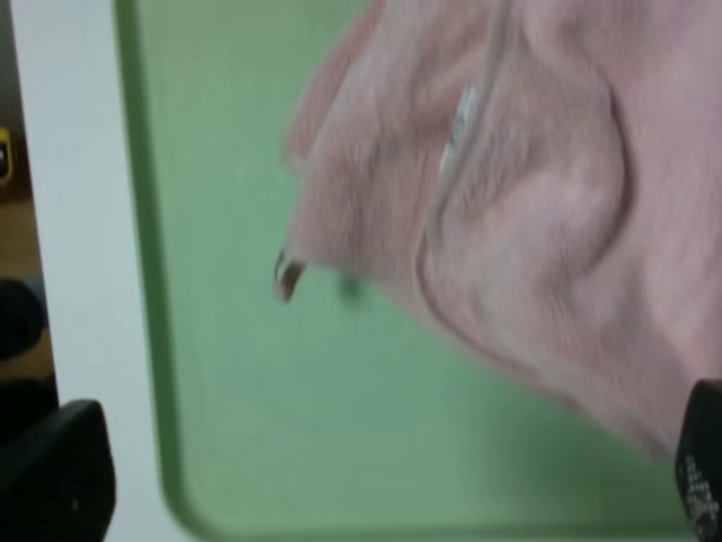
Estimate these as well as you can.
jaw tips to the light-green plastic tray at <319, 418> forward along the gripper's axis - 6.2 in.
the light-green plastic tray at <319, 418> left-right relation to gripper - Left.
